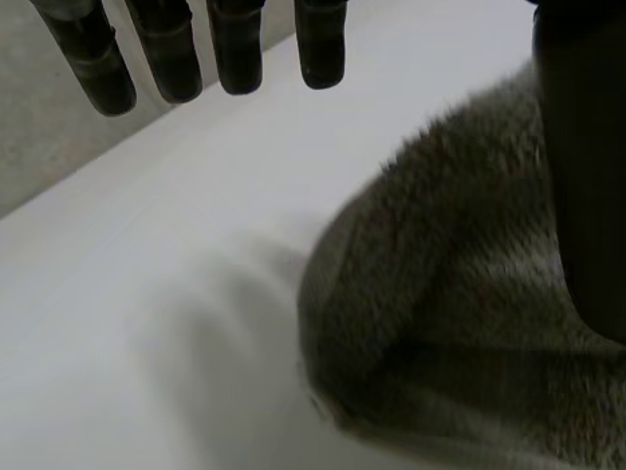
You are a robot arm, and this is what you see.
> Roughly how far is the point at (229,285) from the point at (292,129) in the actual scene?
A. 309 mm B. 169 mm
B. 169 mm
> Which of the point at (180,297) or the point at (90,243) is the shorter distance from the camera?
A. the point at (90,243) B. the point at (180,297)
B. the point at (180,297)
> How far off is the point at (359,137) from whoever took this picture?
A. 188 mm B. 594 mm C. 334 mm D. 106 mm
C. 334 mm
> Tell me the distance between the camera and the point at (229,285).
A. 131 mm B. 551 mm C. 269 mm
C. 269 mm
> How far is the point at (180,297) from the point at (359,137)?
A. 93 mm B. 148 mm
B. 148 mm
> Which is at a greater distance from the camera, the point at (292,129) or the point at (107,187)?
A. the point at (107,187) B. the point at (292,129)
A. the point at (107,187)
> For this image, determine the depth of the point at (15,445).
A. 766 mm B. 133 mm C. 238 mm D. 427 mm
C. 238 mm
